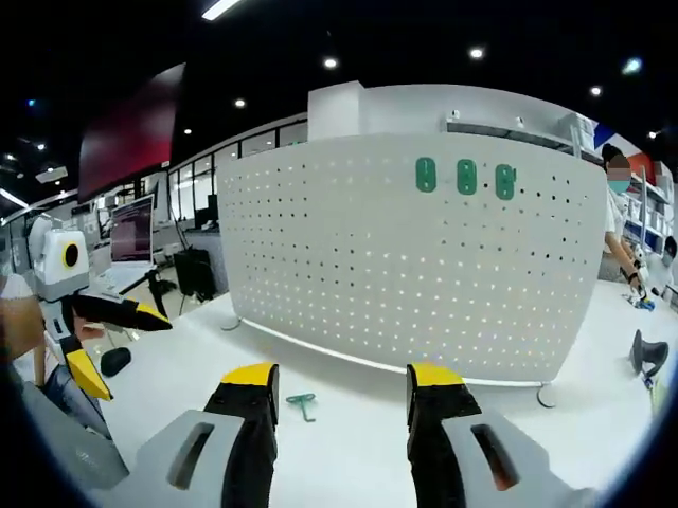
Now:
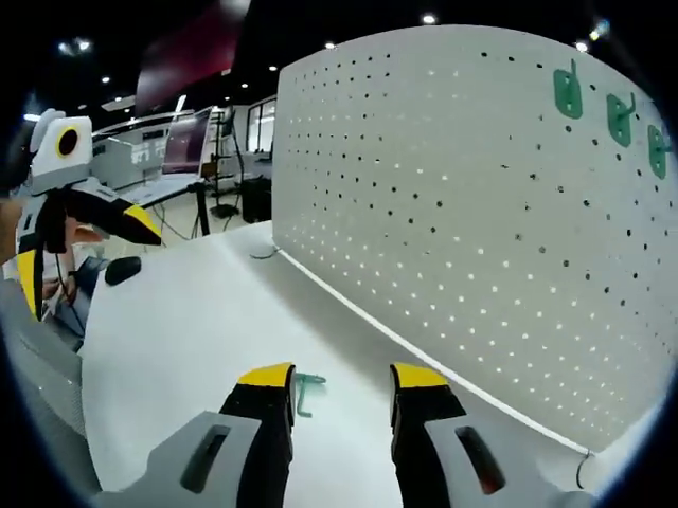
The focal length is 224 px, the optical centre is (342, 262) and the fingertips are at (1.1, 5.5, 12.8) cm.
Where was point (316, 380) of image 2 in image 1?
[308, 397]
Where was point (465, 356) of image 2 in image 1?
[428, 358]
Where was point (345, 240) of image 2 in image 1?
[297, 302]
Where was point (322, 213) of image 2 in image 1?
[275, 286]
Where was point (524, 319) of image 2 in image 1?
[459, 323]
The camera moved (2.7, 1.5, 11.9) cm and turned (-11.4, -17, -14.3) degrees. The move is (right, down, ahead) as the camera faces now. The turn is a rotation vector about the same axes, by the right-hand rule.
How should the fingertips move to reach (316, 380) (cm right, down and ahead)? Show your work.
In image 1: (308, 397)
Lens distortion: too large to triangulate
Depth ~ 20.2 cm
Right of the camera ~ -2.6 cm
Down from the camera ~ 11.9 cm
Offset = (right, down, depth) - fingertips = (-2.6, 11.9, 20.2) - (1.1, 5.5, 12.8) = (-3.7, 6.4, 7.4) cm
Between the fingers? no
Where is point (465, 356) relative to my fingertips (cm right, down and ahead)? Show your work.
In image 1: (428, 358)
Lens distortion: too large to triangulate
Depth ~ 20.1 cm
Right of the camera ~ 13.3 cm
Down from the camera ~ 10.2 cm
Offset = (right, down, depth) - fingertips = (13.3, 10.2, 20.1) - (1.1, 5.5, 12.8) = (12.2, 4.7, 7.3) cm
Between the fingers? no
